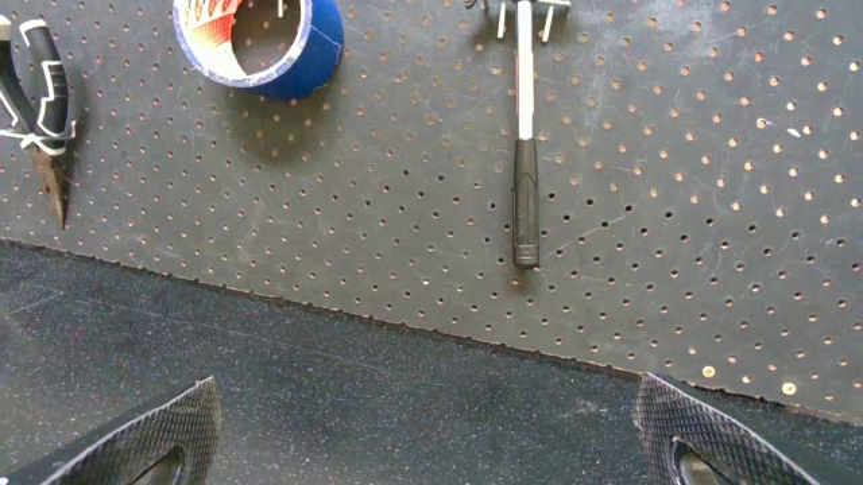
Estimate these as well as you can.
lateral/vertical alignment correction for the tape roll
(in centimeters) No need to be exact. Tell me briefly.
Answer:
The offset is 9cm to the left and 4cm up.
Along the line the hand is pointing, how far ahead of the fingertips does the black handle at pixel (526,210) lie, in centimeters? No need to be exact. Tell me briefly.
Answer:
Roughly 21cm ahead of the tips.
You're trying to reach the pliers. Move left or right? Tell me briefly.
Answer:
Hmm, left.
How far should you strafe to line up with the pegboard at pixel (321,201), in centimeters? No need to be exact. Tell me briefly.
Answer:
Close to 9cm to the left.
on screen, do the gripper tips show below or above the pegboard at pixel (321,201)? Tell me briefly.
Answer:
In the image, the gripper tips are below the pegboard at pixel (321,201).
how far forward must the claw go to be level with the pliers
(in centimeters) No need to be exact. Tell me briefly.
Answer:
Approx. 27cm.
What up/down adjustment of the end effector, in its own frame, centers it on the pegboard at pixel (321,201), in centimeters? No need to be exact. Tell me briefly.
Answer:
The gripper should go 6cm down.
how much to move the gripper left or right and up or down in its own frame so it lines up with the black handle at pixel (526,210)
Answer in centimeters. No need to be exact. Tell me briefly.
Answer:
It's 6cm to the right and 5cm down.
